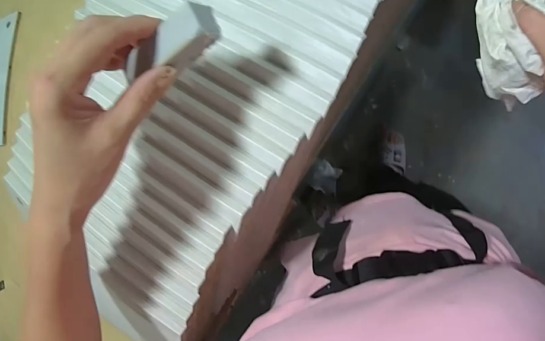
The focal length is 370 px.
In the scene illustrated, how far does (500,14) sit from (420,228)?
235 mm

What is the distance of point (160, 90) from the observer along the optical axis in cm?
21.4

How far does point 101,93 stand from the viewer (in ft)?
0.658

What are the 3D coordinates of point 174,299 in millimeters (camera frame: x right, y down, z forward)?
(-93, 116, 312)

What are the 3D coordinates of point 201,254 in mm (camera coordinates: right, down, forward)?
(-63, 71, 307)

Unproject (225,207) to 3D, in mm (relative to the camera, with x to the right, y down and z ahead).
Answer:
(-39, 30, 300)

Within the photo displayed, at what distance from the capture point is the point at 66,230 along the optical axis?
0.202 m

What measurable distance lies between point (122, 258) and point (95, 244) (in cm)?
3.3

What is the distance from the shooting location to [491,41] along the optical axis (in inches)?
8.73

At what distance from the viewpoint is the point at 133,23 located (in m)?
0.194

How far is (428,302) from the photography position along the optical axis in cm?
22.1

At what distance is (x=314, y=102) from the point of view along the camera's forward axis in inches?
11.02

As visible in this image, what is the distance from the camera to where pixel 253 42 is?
289 millimetres

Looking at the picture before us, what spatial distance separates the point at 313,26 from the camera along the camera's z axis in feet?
0.907

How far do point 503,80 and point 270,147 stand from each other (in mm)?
195
